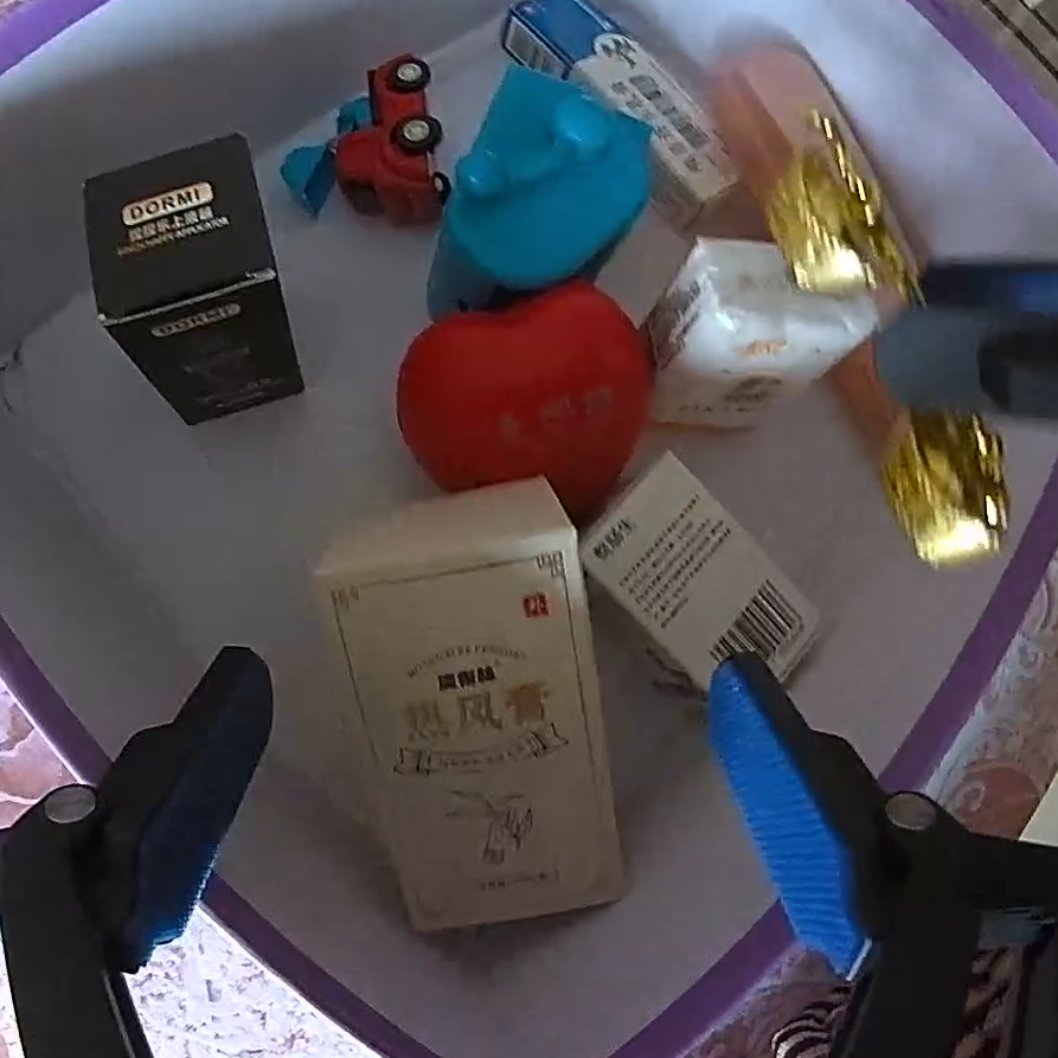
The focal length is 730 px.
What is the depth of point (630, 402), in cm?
19.1
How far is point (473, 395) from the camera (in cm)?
18.1
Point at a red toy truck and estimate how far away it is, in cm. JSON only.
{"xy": [396, 138], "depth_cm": 20.4}
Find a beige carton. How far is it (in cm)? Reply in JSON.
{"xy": [476, 716], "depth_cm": 14.0}
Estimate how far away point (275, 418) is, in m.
0.216
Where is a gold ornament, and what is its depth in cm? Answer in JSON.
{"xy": [946, 494], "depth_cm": 10.1}
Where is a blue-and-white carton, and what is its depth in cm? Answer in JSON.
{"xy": [619, 88], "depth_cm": 23.6}
